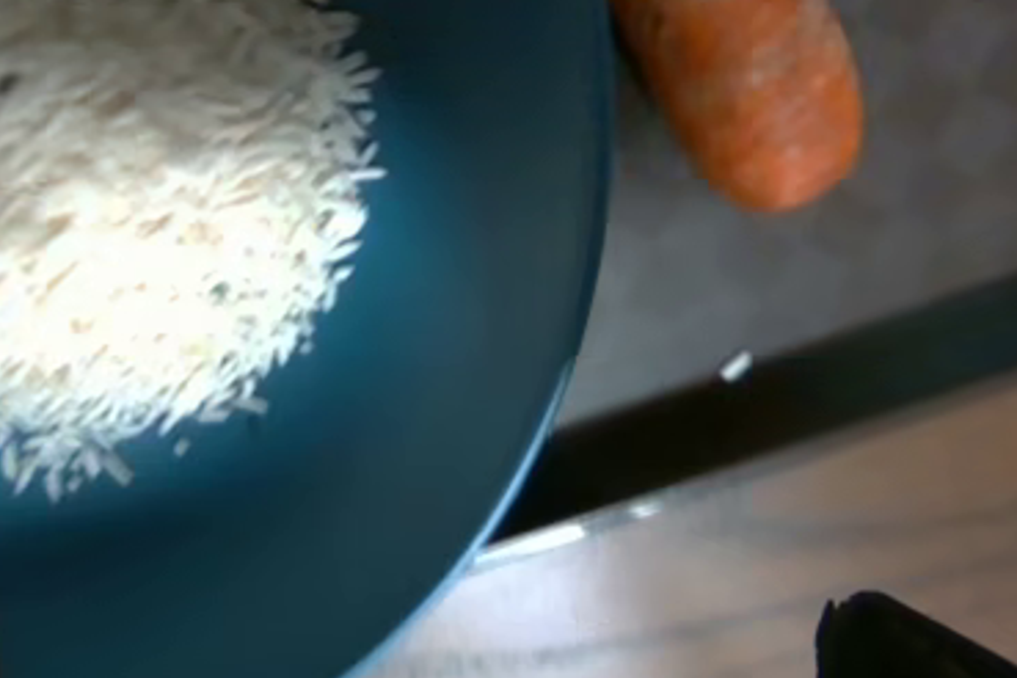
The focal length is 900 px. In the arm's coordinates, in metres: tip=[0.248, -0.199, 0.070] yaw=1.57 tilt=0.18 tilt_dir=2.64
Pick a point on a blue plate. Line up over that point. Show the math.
Blue plate: at (194, 593)
Where the gripper would land: (374, 432)
Gap right in the picture ≈ -0.031 m
Gap up in the picture ≈ -0.032 m
Picture right, in the arm's axes = (cos(yaw), sin(yaw)) = (cos(1.57), sin(1.57)) = (0.001, 1.000)
Picture up, in the arm's axes = (-sin(yaw), cos(yaw)) = (-1.000, 0.001)
Move = gap right × picture right + gap up × picture up = -0.031 × (0.001, 1.000) + (-0.032) × (-1.000, 0.001) = (0.032, -0.031) m
Goal = tip + move = (0.248, -0.199) + (0.032, -0.031) = (0.280, -0.230) m
Distance to move = √(0.032² + (-0.031)²) = 0.045 m
Lined up to begin with (within 0.02 m)? 0.045 ≥ 0.02, so no
